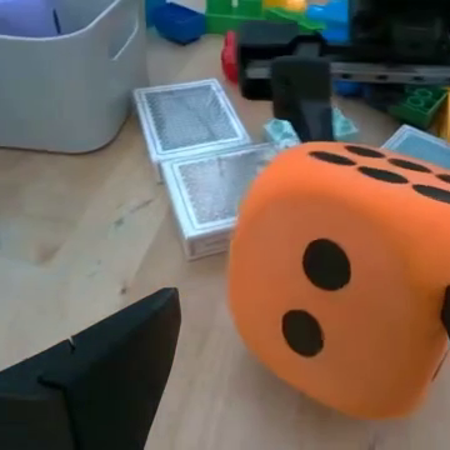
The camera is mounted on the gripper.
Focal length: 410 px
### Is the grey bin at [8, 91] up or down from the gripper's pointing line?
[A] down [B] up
B

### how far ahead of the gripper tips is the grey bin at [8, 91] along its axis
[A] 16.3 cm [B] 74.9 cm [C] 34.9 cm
A

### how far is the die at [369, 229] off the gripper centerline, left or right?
1.5 cm right

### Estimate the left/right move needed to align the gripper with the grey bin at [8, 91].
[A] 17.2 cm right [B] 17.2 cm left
B

